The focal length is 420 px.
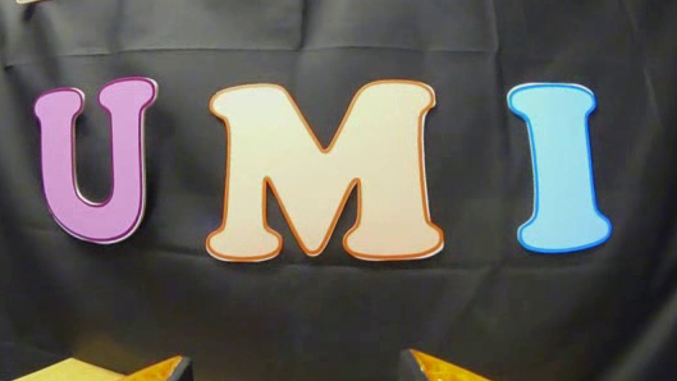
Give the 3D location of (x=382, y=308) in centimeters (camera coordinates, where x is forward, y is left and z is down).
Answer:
(59.0, -6.8, 20.1)

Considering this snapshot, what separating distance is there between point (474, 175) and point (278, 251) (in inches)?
12.48

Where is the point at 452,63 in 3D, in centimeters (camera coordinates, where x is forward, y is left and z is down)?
(60.2, -18.3, -22.5)

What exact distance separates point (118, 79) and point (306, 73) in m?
0.338

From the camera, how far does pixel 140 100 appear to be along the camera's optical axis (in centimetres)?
61.1

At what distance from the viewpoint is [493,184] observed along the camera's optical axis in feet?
1.936

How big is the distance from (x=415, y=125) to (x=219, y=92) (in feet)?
1.009

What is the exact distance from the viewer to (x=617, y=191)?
0.586 meters

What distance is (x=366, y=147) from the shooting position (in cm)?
59.0

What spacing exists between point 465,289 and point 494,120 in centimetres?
29.4

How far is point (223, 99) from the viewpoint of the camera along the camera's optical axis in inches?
23.67

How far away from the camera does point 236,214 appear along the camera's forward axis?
59.2 cm

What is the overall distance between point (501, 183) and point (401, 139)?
17.2cm

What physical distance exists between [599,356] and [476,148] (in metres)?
0.516

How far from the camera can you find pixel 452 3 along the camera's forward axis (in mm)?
611

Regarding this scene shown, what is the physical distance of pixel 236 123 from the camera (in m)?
0.598

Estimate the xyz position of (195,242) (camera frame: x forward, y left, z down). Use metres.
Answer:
(0.604, 0.221, 0.093)

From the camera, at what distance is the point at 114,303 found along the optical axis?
62.1 centimetres
